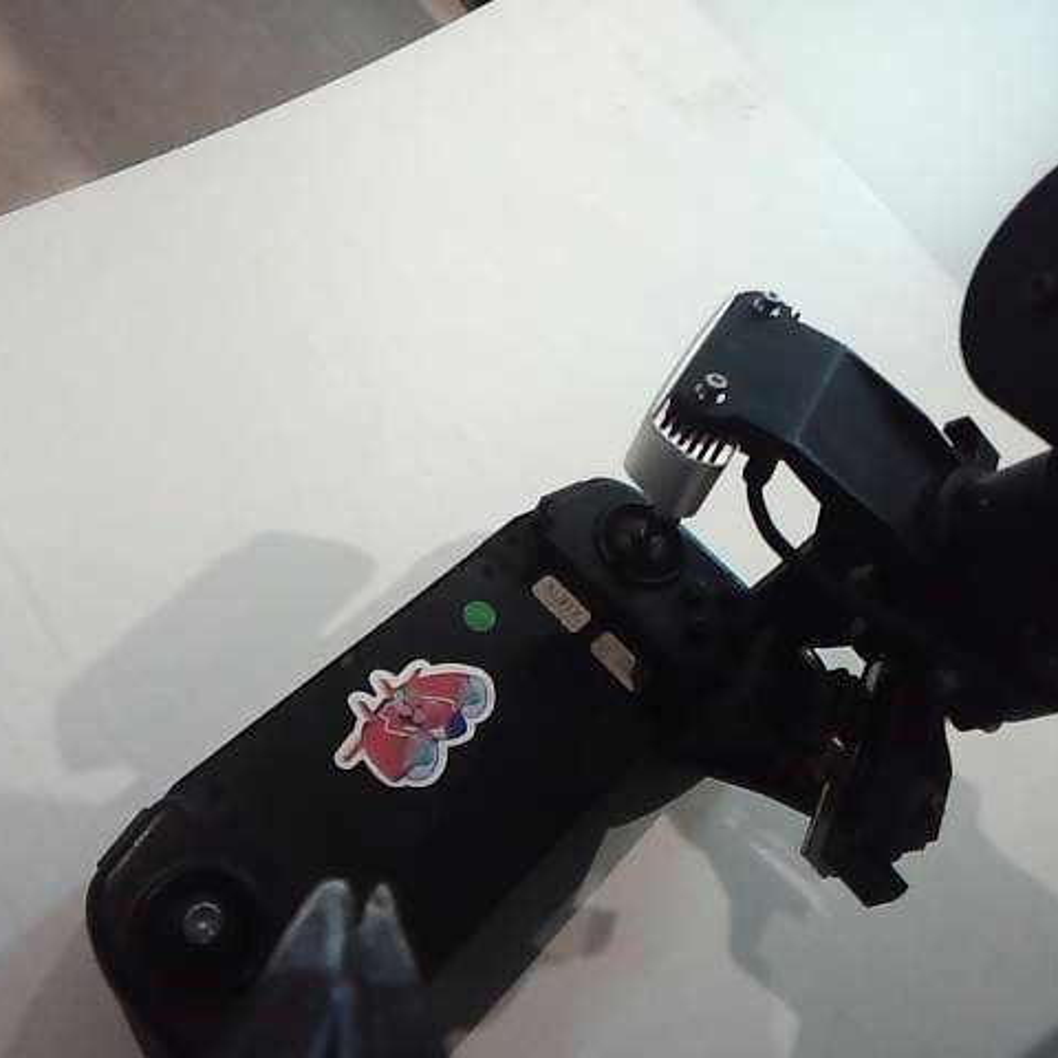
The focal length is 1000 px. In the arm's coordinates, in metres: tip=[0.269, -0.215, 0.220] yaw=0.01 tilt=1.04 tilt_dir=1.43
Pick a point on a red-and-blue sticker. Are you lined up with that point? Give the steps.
Red-and-blue sticker: pixel (424, 710)
Going straight down, the gripper lands at: (212, 1036)
Gap right in the picture: about 0.047 m
Gap up in the picture: about 0.084 m
Picture right, in the arm's axes = (cos(yaw), sin(yaw)) = (cos(0.01), sin(0.01)) = (1.000, 0.010)
Picture up, in the arm's axes = (-sin(yaw), cos(yaw)) = (-0.010, 1.000)
Move = gap right * picture right + gap up * picture up = 0.047 * (1.000, 0.010) + 0.084 * (-0.010, 1.000) = (0.046, 0.084) m
Target = tip + move = (0.269, -0.215) + (0.046, 0.084) = (0.315, -0.131) m
Distance to move = sqrt(0.046^2 + 0.084^2) = 0.096 m
Lined up (within 0.02 m)? 0.096 >= 0.02, so no
